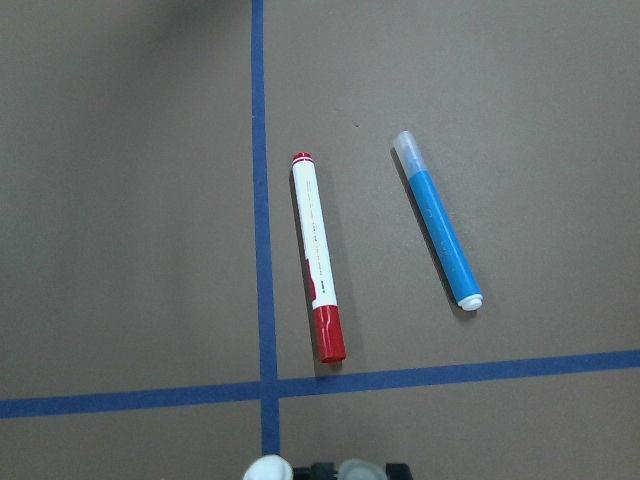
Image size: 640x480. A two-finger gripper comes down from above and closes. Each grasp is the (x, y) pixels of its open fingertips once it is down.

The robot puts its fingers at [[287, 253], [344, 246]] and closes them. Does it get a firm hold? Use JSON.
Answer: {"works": true}

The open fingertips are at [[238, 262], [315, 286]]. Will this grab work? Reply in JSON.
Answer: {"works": false, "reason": "finger_hits_object"}

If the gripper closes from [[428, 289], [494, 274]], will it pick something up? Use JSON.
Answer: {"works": false, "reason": "off_balance"}

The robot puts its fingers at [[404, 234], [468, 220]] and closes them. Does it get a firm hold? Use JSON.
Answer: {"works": true}

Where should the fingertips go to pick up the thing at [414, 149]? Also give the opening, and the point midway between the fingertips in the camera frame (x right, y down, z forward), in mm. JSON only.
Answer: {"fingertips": [[406, 223], [458, 212]], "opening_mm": 37, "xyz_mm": [75, -14, 307]}

